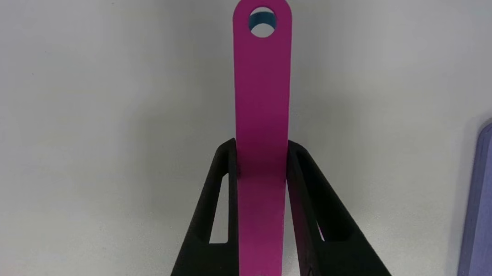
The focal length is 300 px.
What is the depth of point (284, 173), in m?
0.116
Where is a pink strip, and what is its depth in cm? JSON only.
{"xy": [261, 53], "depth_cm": 10.0}
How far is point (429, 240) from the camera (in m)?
0.147
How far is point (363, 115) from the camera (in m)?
0.139
